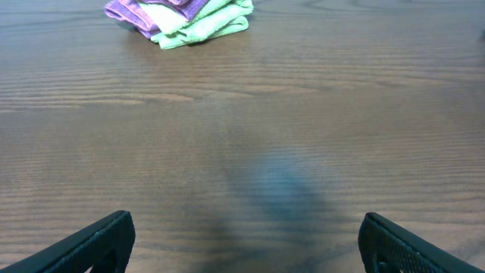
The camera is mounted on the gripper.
**Question:** How much should the claw move across and up or down to aim at the yellow-green cloth at (226, 22)? Roughly is fine. Don't use digits.
**Answer:** left by twenty-eight millimetres / up by sixty-four millimetres

**Question:** how far forward along the approach axis is the yellow-green cloth at (226, 22) relative to the finger tips
Roughly is fine. Don't use digits.
**Answer:** three hundred sixty millimetres

